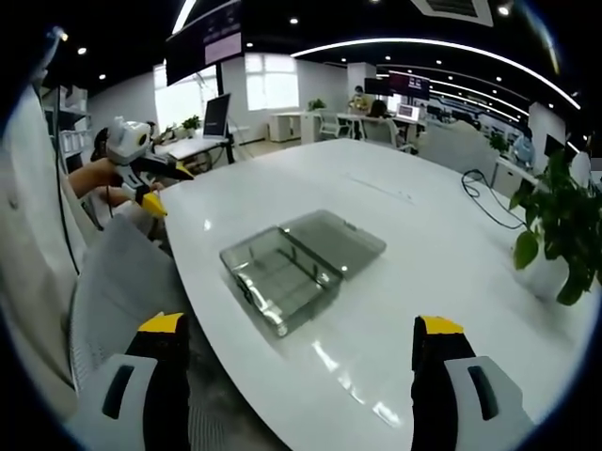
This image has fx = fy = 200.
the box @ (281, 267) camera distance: 0.336 m.
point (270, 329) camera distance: 0.243 m.
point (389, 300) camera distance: 0.268 m.
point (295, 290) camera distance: 0.294 m.
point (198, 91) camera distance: 3.225 m.
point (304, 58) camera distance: 4.045 m.
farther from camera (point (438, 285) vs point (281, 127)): Point (281, 127).
